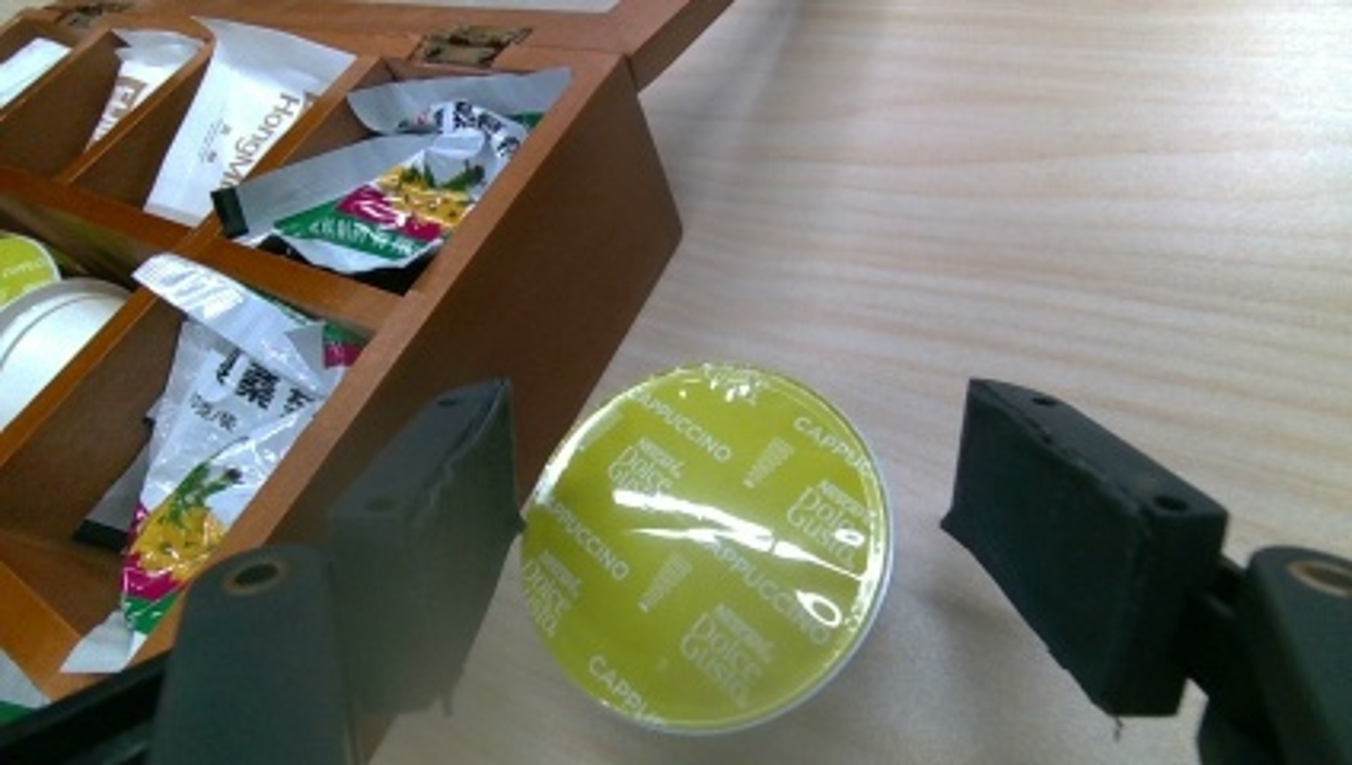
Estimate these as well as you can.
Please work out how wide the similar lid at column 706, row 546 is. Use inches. About 1.8 in
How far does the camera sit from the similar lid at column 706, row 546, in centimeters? About 8.2 cm
